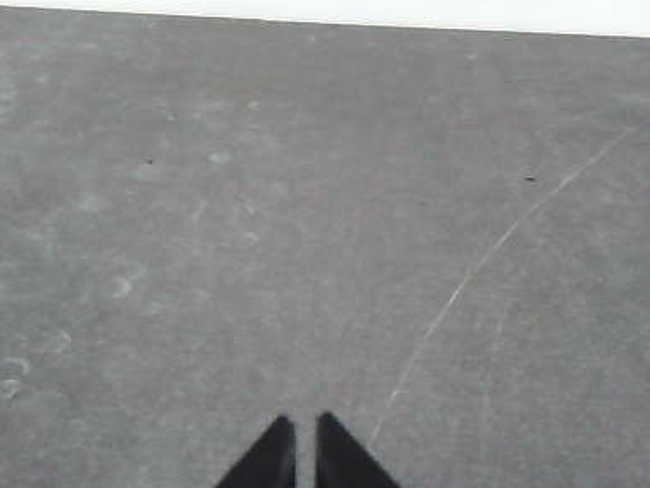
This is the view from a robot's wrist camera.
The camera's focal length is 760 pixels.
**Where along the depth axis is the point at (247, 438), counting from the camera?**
Looks like 10.8in.

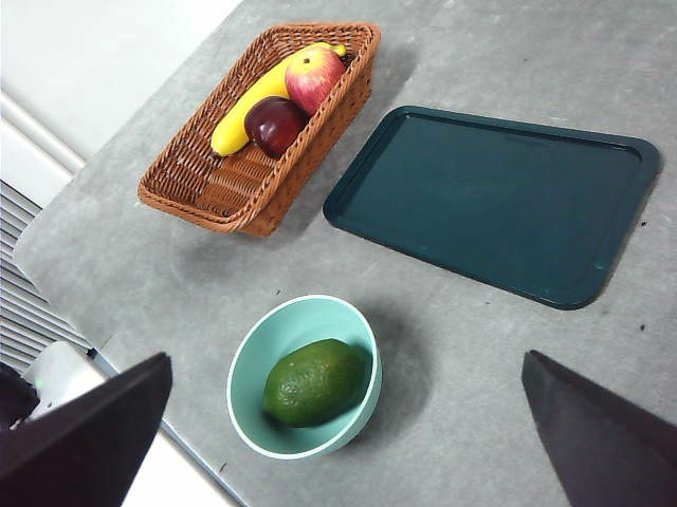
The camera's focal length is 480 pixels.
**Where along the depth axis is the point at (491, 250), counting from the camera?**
Looks like 15.5in.

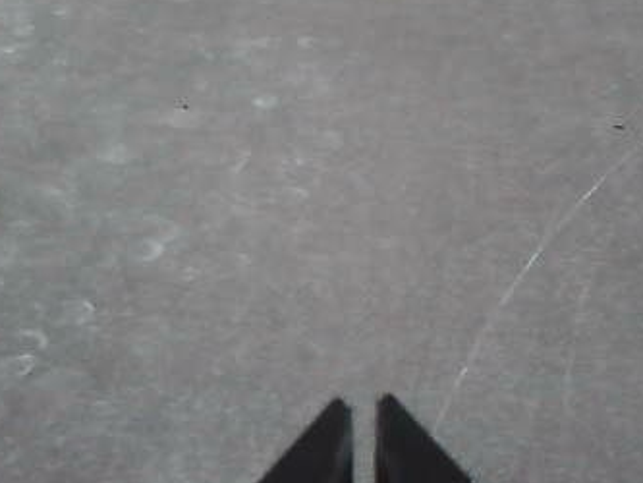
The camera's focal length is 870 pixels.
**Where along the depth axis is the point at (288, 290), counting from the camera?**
Looks like 13.1in.

